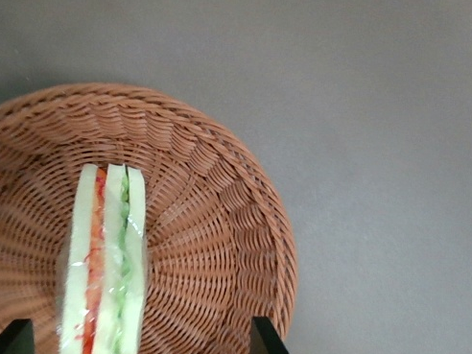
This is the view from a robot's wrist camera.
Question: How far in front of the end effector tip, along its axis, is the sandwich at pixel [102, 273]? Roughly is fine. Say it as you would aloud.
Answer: seven centimetres

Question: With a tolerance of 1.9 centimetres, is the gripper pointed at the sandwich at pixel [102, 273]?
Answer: no

